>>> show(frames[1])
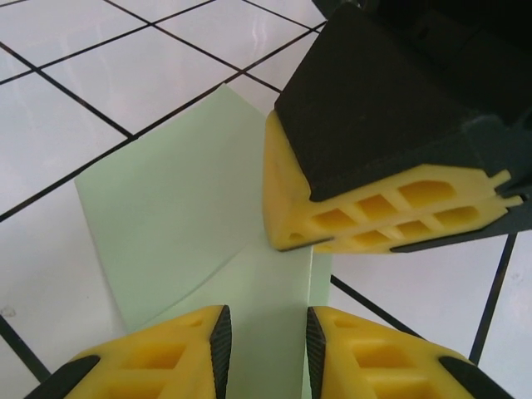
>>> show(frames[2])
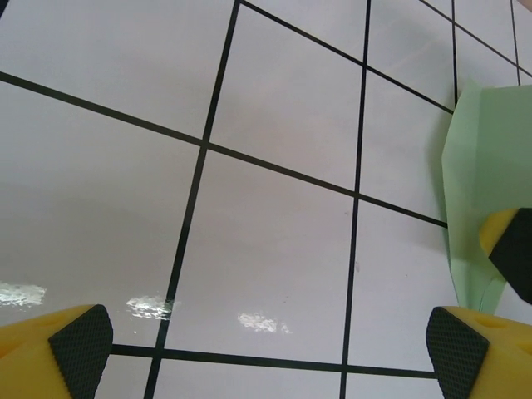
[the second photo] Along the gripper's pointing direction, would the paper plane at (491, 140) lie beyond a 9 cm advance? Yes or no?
Yes.

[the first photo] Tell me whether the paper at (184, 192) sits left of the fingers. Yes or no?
Yes.

